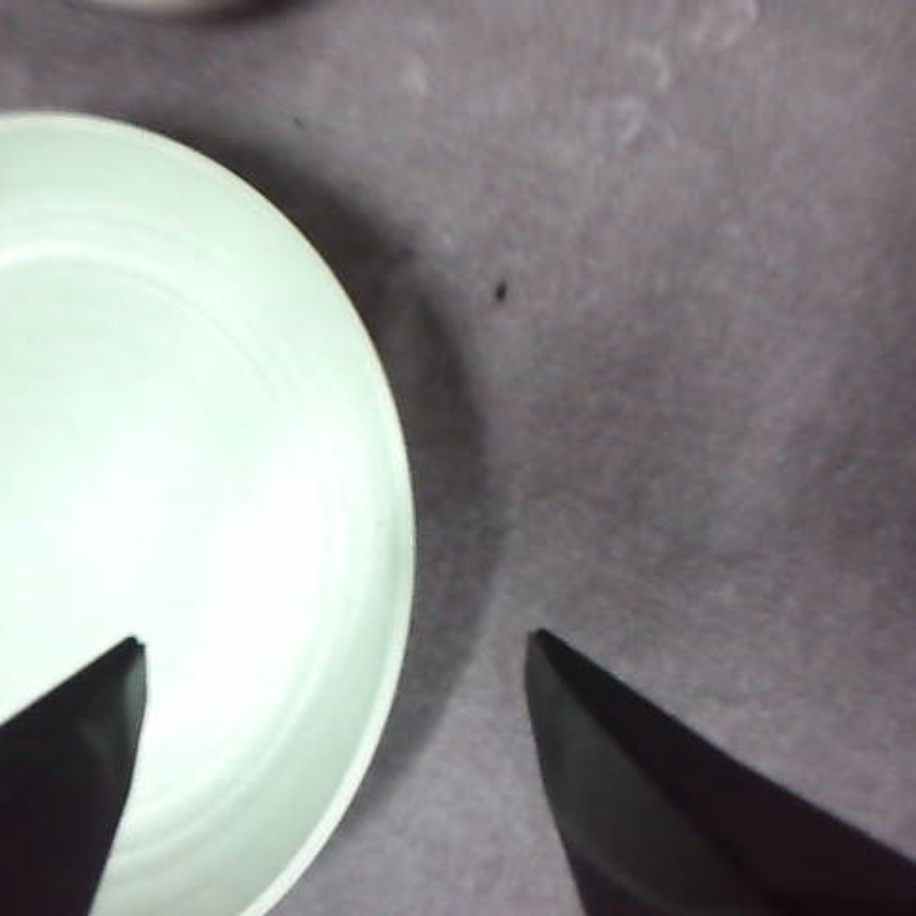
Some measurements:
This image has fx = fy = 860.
Input: Alignment to the plate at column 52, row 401, two components please: lateral and vertical. Report lengths in centimeters. A rough figure will do. Format: JSON Use signs: + is right and up.
Output: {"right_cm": -7, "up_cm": 1}
Input: How far in front of the tool tip does the plate sit along the approach axis, ignoring sideways offset? Report lengths in centimeters. A rough figure will do. Format: JSON
Output: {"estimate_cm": 10}
